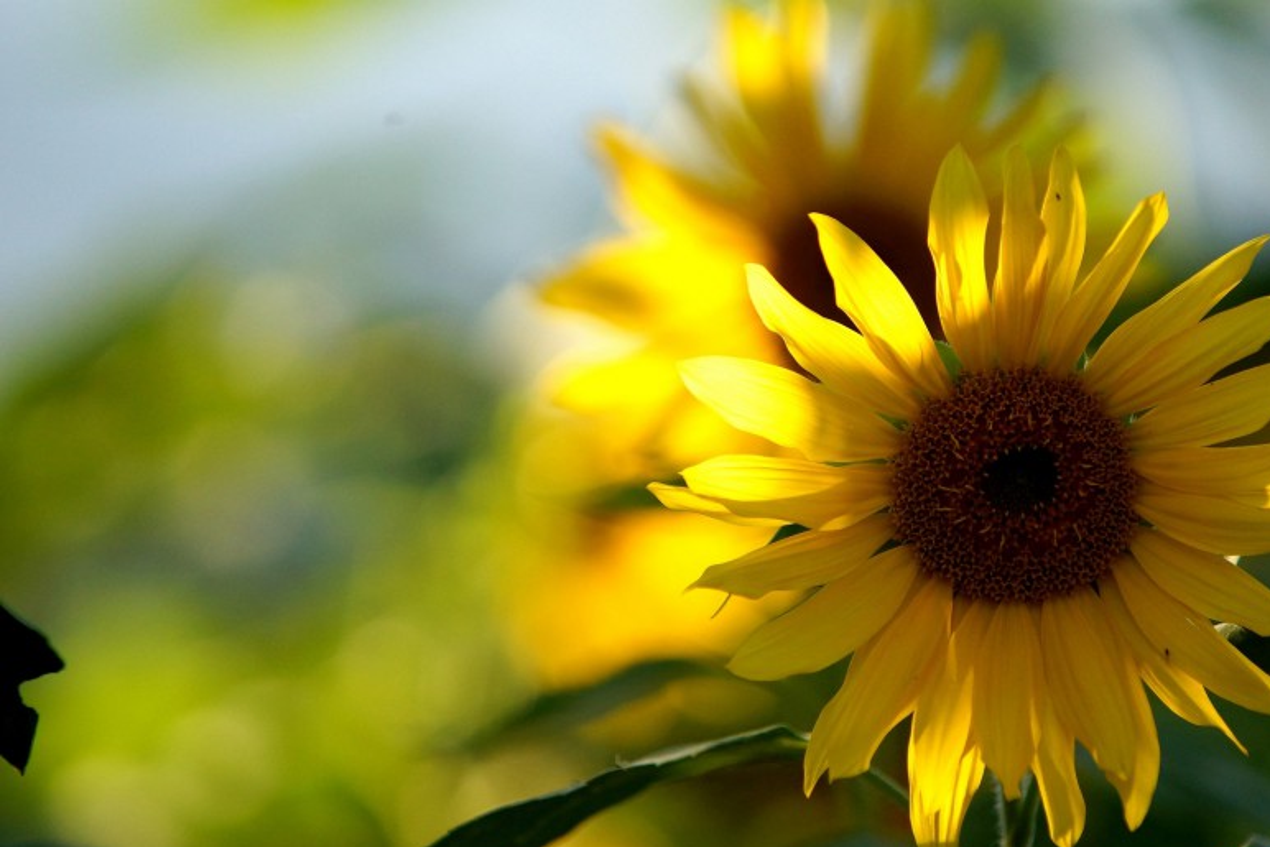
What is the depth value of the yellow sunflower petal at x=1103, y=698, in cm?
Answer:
Depth: 45.2 cm.
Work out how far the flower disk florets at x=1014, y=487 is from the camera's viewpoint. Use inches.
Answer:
19.1 in.
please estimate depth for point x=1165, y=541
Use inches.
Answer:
About 18.4 in.
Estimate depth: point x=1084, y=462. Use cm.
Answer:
Around 47.6 cm.
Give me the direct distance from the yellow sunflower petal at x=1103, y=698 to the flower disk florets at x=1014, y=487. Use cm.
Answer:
Looks like 5.2 cm.
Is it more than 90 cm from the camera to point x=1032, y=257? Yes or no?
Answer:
no
